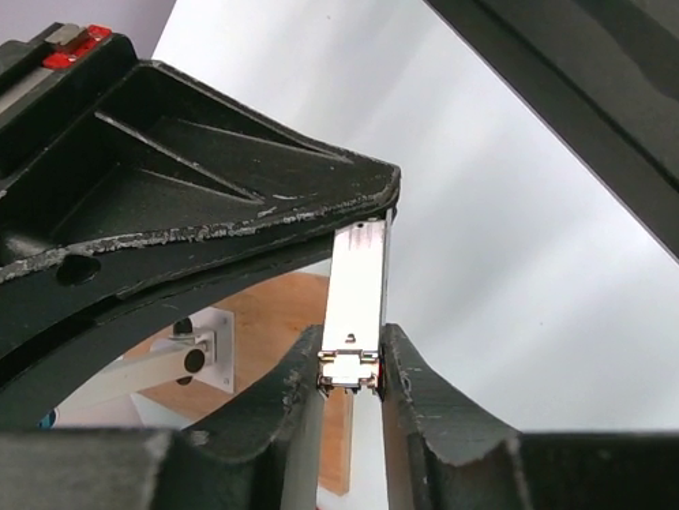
<question>Tell me how far into the scene the surface at (229, 308) sits, measured from the camera.</question>
<answer>0.64m.</answer>
<question>What distance is there between the plug located at (361, 273) and the surface at (386, 205)?</question>
<answer>0.02m.</answer>
<question>What's the 3D distance the surface at (229, 308) to the surface at (334, 348)?</question>
<answer>0.53m.</answer>
<question>The plug located at (361, 273) and the surface at (173, 23): which of them is farther from the lens?</question>
<answer>The surface at (173, 23).</answer>
<question>Tell which is farther away: the surface at (244, 377) or the surface at (389, 203).</question>
<answer>The surface at (244, 377).</answer>
<question>Tell me the distance from the viewpoint to the surface at (334, 348).</question>
<answer>0.13m.</answer>
